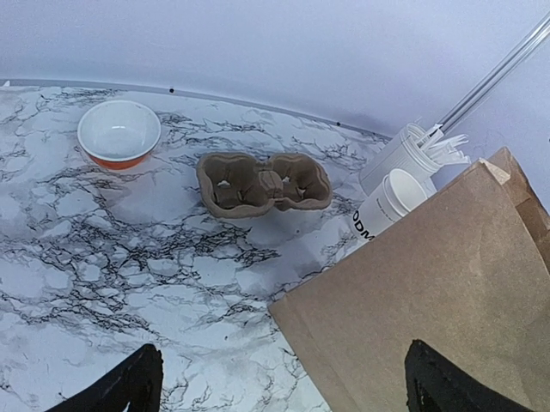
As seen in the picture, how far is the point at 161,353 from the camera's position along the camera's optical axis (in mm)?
278

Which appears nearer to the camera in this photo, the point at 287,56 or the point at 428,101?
the point at 287,56

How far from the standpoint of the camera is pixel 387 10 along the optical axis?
1.456 feet

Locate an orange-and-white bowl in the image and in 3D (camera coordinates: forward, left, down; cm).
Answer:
[119,132], at (36.9, 23.6, -11.6)

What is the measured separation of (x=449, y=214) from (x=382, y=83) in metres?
0.574

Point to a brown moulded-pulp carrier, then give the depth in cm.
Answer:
(264,182), 40.9 cm

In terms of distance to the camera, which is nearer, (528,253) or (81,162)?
(528,253)

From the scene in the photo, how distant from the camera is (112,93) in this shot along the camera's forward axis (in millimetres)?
426

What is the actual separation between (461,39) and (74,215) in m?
0.831

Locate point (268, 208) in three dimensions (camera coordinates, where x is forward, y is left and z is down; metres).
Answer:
(0.388, 0.016, -0.005)

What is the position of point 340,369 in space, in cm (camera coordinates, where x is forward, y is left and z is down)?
(27.3, -6.4, 16.8)

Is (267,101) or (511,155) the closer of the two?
(511,155)

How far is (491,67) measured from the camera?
1.957ft

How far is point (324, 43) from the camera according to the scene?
0.499 m

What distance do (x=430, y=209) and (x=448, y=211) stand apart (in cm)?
1.2

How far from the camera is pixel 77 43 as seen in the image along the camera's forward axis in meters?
0.362

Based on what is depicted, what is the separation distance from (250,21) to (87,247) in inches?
17.27

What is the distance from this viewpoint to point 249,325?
0.341 metres

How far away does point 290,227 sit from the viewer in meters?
0.448
